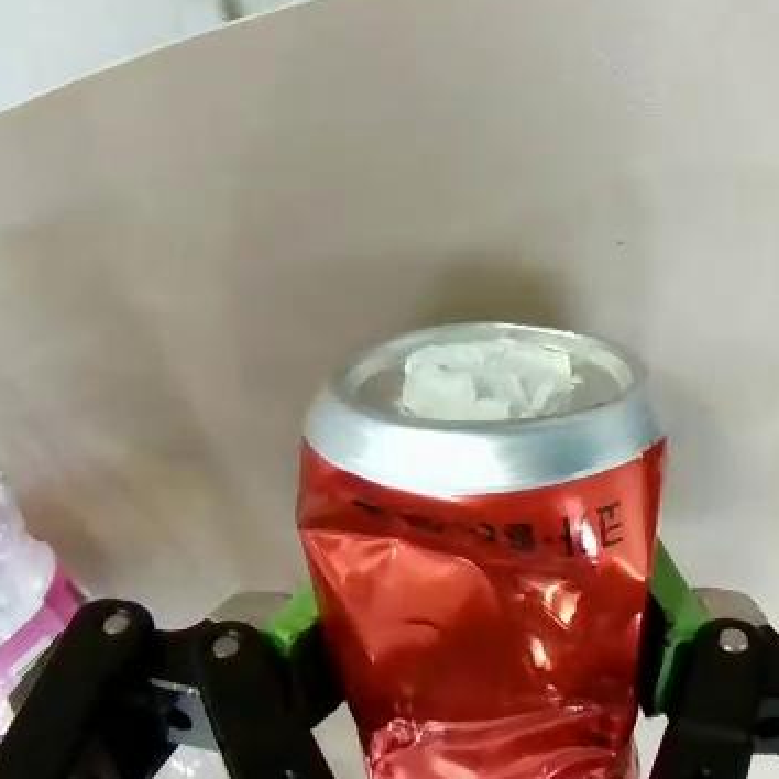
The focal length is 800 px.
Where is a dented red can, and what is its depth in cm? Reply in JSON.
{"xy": [478, 551], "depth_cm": 10.0}
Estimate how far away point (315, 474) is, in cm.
10.7
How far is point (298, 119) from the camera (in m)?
0.116
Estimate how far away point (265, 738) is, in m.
0.085
